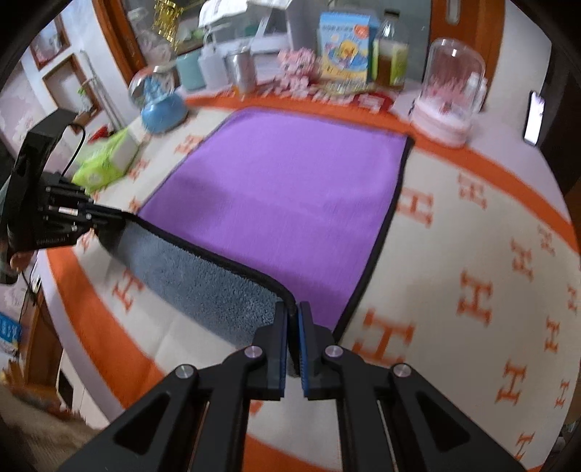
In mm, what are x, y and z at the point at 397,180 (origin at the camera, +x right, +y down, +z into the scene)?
(120, -78, 223)

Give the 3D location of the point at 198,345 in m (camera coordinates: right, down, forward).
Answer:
(-0.083, 0.085, 0.171)

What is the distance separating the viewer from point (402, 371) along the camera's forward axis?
61mm

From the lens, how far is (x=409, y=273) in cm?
18.1

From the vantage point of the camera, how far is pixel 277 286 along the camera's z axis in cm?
12.9

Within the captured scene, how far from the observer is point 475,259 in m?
0.17

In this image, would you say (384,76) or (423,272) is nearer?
(423,272)

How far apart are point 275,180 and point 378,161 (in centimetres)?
12.7

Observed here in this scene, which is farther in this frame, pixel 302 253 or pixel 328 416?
pixel 302 253

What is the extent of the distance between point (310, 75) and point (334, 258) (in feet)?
1.39

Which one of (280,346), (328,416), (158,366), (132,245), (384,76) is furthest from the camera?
(384,76)

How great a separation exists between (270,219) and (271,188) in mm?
42

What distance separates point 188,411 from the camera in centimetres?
4.9

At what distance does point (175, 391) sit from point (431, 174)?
31.4cm

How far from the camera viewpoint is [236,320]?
0.14 meters

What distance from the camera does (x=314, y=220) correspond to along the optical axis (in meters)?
0.21

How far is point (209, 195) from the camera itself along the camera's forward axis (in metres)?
0.24
